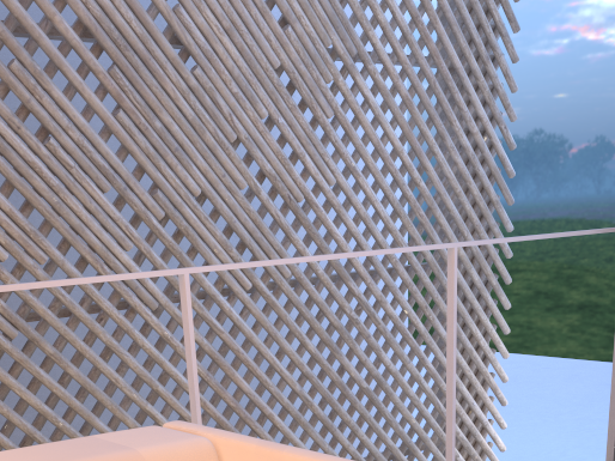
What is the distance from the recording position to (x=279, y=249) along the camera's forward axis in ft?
12.4

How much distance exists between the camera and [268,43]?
3.79m

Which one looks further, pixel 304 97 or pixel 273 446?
pixel 304 97

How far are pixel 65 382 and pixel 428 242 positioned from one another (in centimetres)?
188

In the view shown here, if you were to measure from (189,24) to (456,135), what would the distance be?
144 cm

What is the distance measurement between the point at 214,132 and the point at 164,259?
0.44 metres

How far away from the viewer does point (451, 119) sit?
4.50 meters

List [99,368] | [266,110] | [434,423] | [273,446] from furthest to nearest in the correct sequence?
1. [434,423]
2. [266,110]
3. [99,368]
4. [273,446]

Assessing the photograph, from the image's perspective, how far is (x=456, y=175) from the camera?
15.5ft

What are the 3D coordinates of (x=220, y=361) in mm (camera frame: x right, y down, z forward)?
(-305, 435, 3574)

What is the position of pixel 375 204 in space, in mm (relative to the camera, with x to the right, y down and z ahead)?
(263, -86, 4167)

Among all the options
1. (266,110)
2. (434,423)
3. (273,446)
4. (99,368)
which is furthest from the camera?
(434,423)

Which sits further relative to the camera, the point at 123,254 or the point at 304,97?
the point at 304,97

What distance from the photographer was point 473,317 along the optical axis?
4.74 m

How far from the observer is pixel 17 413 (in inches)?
118

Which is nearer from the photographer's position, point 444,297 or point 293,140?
point 293,140

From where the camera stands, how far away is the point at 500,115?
4.73 meters

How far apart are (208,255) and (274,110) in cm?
56

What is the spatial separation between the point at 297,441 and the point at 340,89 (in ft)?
4.16

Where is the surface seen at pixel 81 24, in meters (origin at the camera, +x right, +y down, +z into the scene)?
(-0.67, -0.56, 3.33)

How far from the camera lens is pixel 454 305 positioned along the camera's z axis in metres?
1.87

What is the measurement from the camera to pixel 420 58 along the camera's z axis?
4.35 meters

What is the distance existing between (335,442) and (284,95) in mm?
1291
